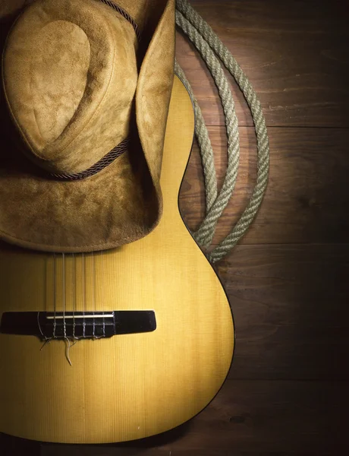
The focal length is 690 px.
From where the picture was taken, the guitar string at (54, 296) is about 0.82 m away.
